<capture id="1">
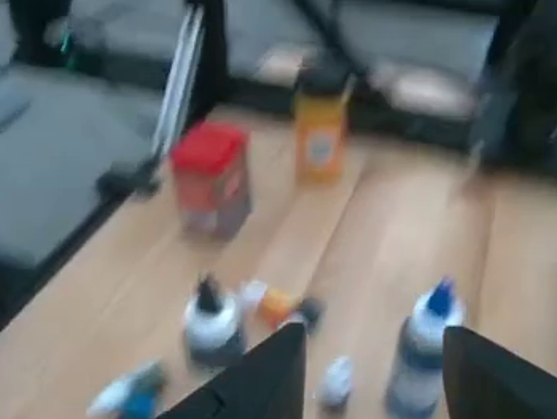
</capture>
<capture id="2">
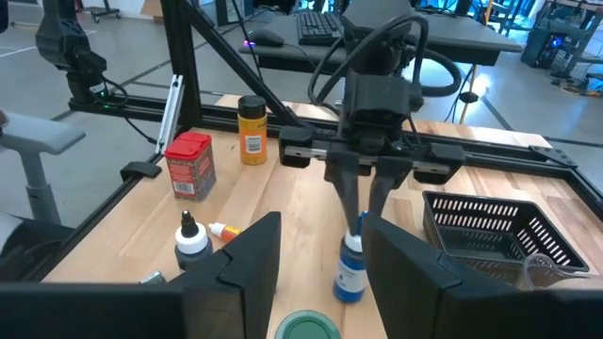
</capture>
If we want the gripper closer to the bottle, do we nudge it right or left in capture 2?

Left

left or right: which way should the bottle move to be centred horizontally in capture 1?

Left

